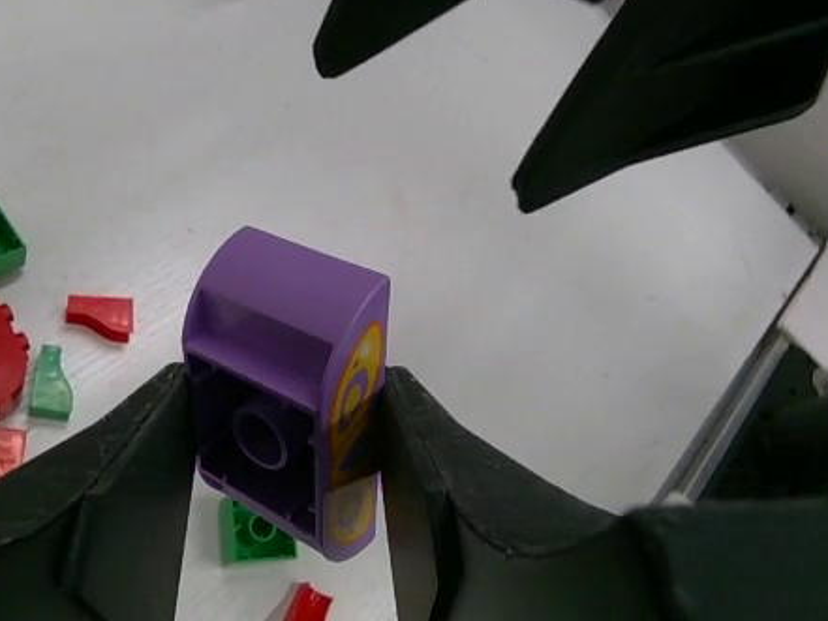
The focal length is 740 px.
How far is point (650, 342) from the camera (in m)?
0.527
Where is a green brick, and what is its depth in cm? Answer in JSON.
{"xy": [252, 539], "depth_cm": 34.5}
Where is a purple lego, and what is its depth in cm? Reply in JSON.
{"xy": [284, 329], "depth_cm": 12.1}
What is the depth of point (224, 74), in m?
0.483
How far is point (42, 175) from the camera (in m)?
0.403
